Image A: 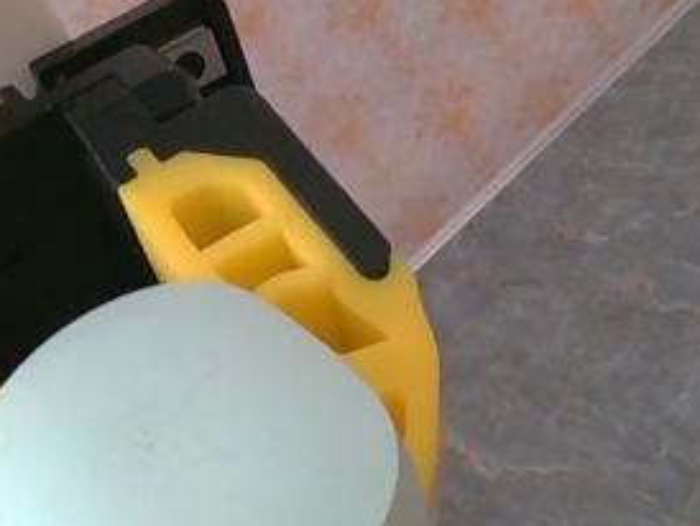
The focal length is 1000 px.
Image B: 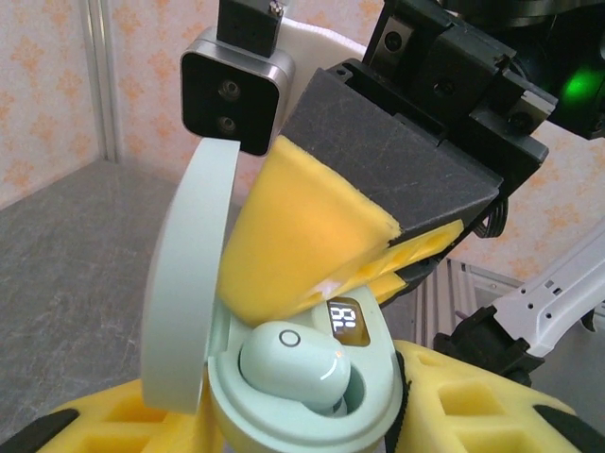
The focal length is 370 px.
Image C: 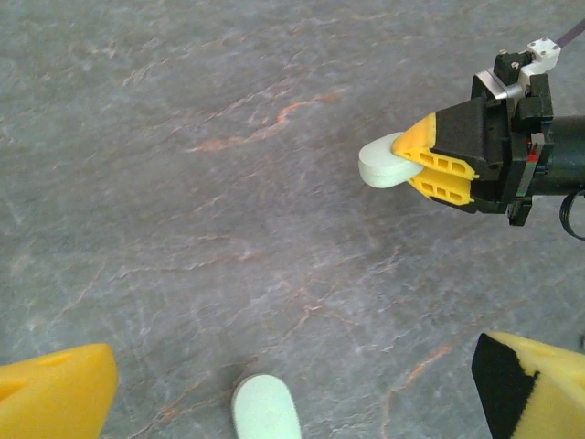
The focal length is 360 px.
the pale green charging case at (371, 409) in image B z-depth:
0.07 metres.
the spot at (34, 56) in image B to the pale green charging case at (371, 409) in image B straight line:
0.78 metres.
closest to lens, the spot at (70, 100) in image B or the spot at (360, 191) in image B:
The spot at (360, 191) in image B.
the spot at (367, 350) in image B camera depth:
0.08 metres.
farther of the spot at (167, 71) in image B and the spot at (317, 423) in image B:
The spot at (167, 71) in image B.
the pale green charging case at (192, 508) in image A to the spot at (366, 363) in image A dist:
0.04 metres.
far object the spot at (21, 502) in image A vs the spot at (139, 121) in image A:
The spot at (139, 121) in image A.
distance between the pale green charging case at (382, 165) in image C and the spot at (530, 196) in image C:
0.11 metres.
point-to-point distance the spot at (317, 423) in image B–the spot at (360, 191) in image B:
0.04 metres.
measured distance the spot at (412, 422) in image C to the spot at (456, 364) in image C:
0.07 metres.
